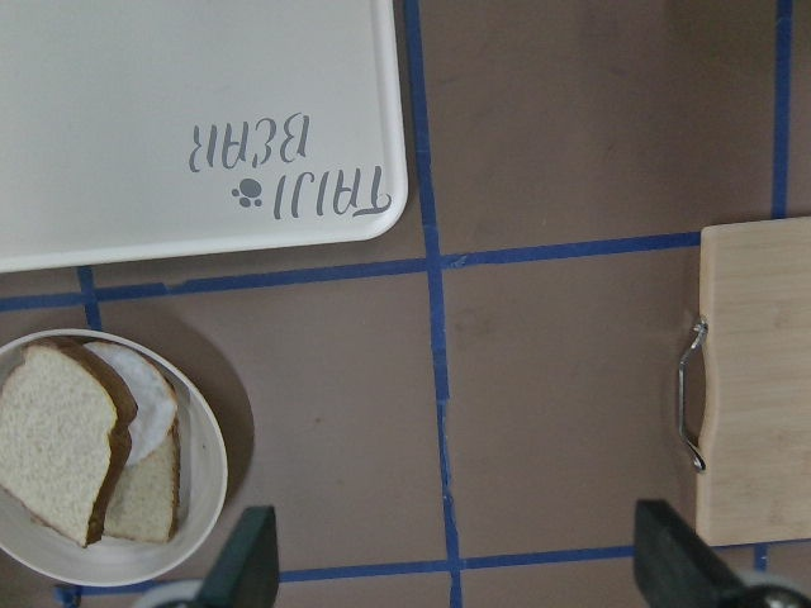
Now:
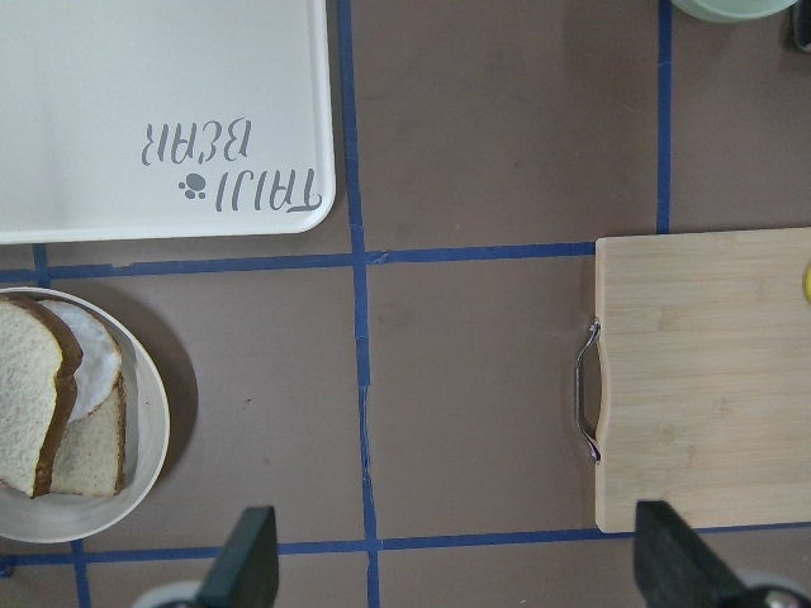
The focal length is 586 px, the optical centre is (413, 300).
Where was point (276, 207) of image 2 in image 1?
[341, 211]
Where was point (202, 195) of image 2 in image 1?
[258, 202]
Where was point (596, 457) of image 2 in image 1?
[700, 467]
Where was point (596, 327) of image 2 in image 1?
[702, 327]
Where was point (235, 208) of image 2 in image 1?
[295, 215]
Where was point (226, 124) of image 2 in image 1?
[281, 121]
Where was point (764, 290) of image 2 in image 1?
out of view
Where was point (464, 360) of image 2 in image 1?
[553, 368]
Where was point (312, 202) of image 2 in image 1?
[380, 203]
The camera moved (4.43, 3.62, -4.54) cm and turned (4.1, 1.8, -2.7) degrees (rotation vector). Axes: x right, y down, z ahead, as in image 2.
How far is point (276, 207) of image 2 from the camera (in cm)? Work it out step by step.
In image 1: (341, 211)
Lens distortion: small
Without the rotation = (341, 211) rotated by (-4.1, -1.8, 2.7) degrees = (326, 250)
Disparity in x = 326 - 276 = 50 px
Pixels from centre = 326 - 413 = -87 px
Depth = (focal length * move right - pixels from centre * move ahead) / disparity = (586 * 4.43 - (-87) * (-4.54)) / 50 = (2595.98 - 394.98) / 50 = 2201 / 50 = 44.0 cm
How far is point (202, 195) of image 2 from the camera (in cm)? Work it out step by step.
In image 1: (258, 202)
Lens distortion: small
Without the rotation = (258, 202) rotated by (-4.1, -1.8, 2.7) degrees = (244, 236)
Disparity in x = 244 - 202 = 42 px
Pixels from centre = 244 - 413 = -169 px
Depth = (focal length * move right - pixels from centre * move ahead) / disparity = (586 * 4.43 - (-169) * (-4.54)) / 42 = (2595.98 - 767.26) / 42 = 1828.72 / 42 = 43.5 cm
